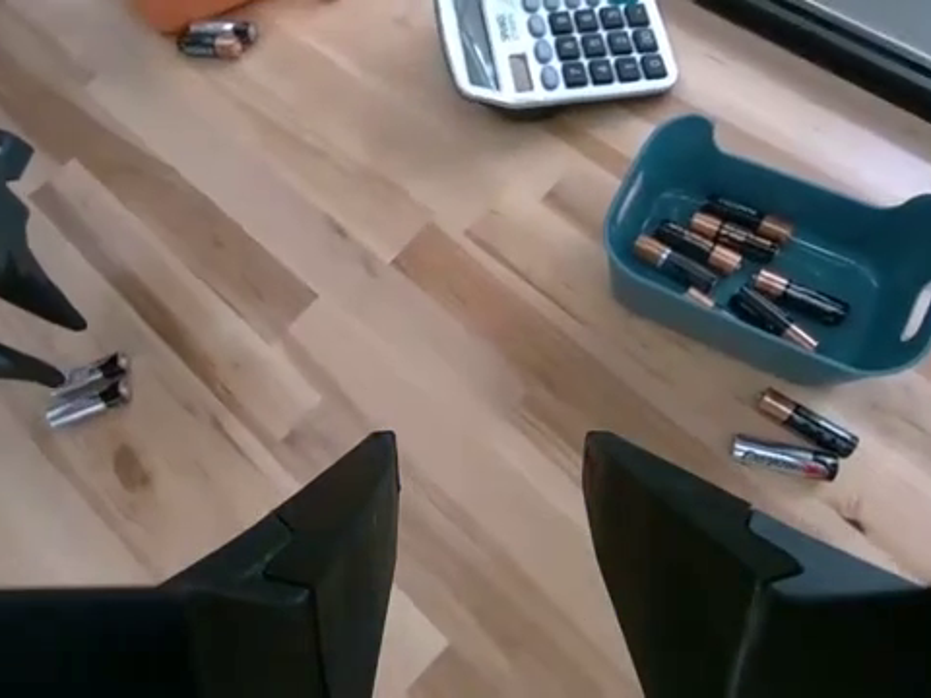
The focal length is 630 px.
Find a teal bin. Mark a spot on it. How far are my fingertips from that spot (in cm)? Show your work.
Where the fingertips would meet: pixel (501, 459), depth: about 10.9 cm
Teal bin: pixel (796, 254), depth: about 35.5 cm
Forward = object depth - fingertip depth = 35.5 - 10.9 = 24.6 cm
Right of the fingertips: about 19.1 cm
Down from the fingertips: about -7.3 cm
Straight-line distance = sqrt(forward^2 + right^2 + down^2) = sqrt(24.6^2 + 19.1^2 + (-7.3)^2) = 32.0 cm
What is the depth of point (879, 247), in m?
0.34
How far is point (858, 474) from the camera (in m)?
0.32
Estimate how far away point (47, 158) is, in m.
0.47
